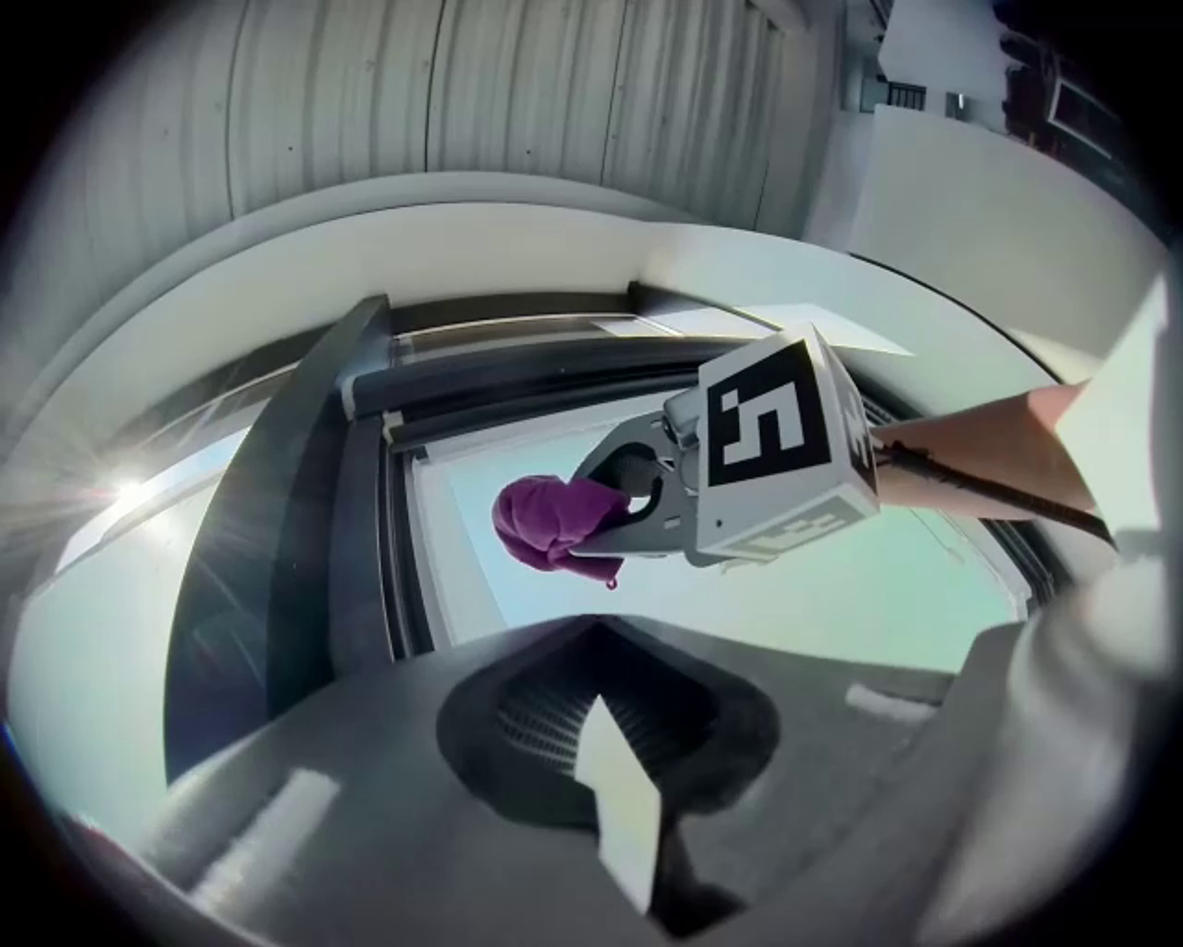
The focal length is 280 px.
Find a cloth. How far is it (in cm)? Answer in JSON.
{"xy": [546, 524], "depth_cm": 18.8}
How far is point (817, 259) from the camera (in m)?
0.455
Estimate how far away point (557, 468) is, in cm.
31.0
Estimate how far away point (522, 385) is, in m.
0.271
